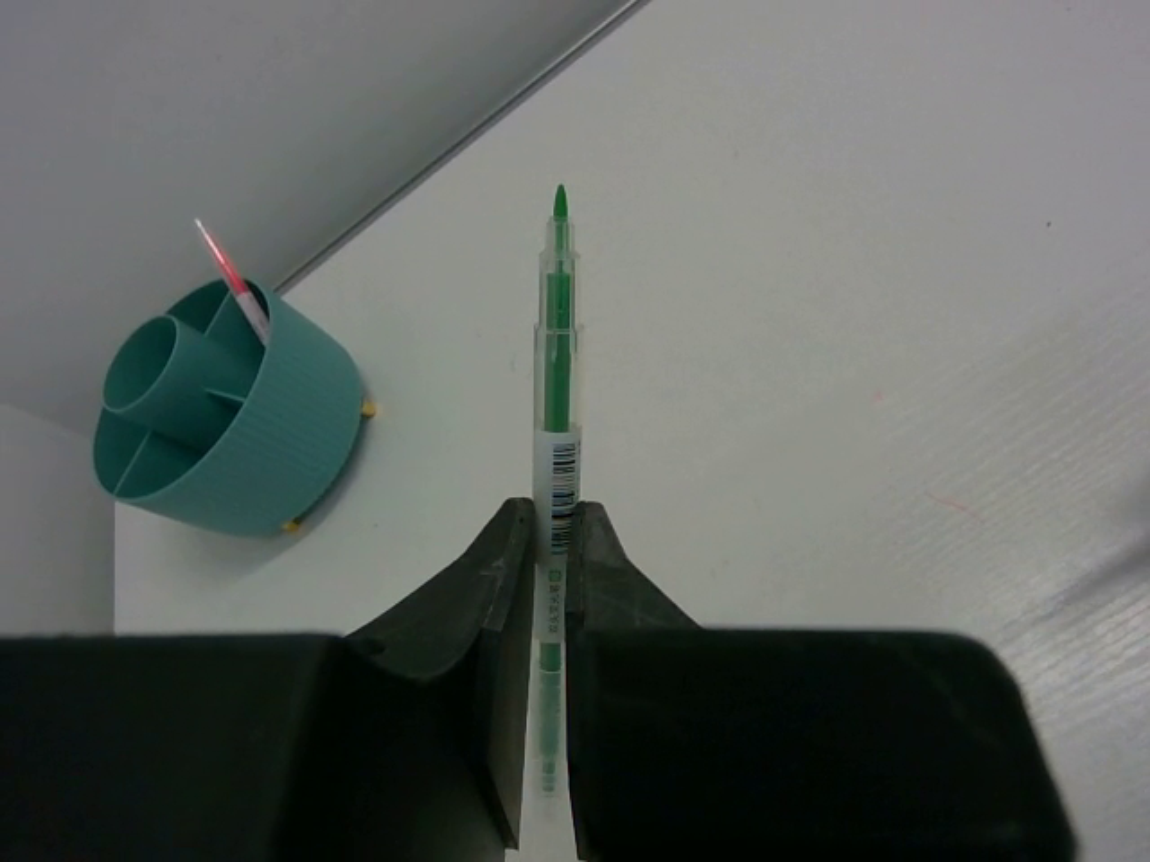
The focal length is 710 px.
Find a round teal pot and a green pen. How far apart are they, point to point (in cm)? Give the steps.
Round teal pot: at (241, 430), depth ≈ 36.6 cm
Green pen: at (557, 333), depth ≈ 13.3 cm
Difference across the image ≈ 17.4 cm
Depth difference = 36.6 - 13.3 = 23.3 cm
Total distance = sqrt(difference across the image^2 + depth difference^2) = sqrt(17.4^2 + 23.3^2) = 29.1 cm
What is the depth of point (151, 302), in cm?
61.1
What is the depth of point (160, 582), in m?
0.489
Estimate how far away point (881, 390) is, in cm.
31.0
